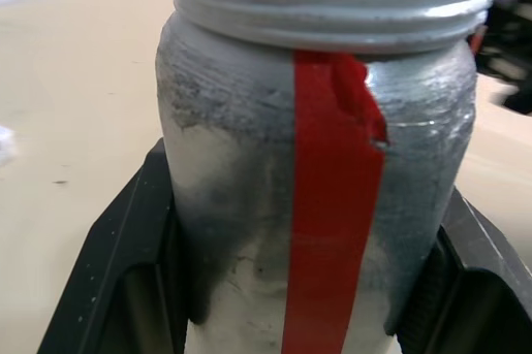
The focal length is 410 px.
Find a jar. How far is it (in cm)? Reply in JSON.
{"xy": [264, 127], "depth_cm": 5.4}
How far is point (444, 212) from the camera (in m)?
0.06
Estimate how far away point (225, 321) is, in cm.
6.8
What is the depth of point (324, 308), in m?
0.06
